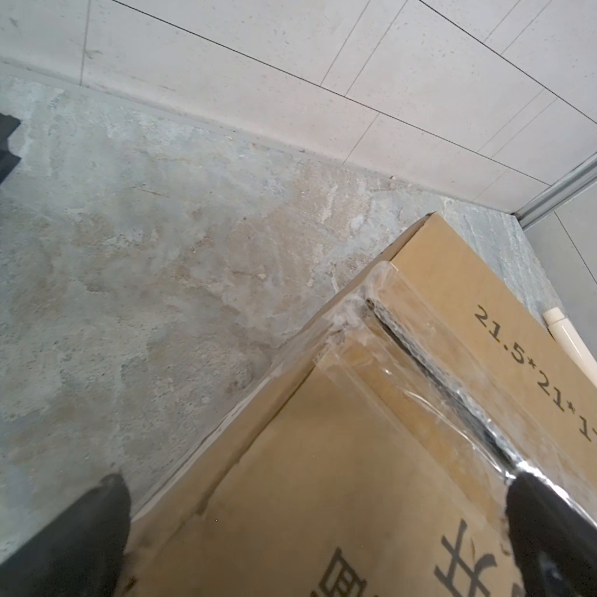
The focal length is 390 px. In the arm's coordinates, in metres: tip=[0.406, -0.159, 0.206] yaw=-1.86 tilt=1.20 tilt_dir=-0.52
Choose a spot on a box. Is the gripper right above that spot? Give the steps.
Box: at (342, 491)
Spot straight below the gripper: (300, 500)
Gap right in the picture ≈ 0.013 m
Gap up in the picture ≈ 0.003 m
Picture right, in the arm's axes = (cos(yaw), sin(yaw)) = (cos(-1.86), sin(-1.86)) = (-0.285, -0.958)
Picture up, in the arm's axes = (-sin(yaw), cos(yaw)) = (0.958, -0.285)
Move = gap right × picture right + gap up × picture up = 0.013 × (-0.285, -0.958) + 0.003 × (0.958, -0.285) = (-0.001, -0.013) m
New position = tip + move = (0.406, -0.159) + (-0.001, -0.013) = (0.405, -0.172) m
Length of the move = √((-0.001)² + (-0.013)²) = 0.013 m
Lined up (within 0.02 m)? 0.013 < 0.02, so yes
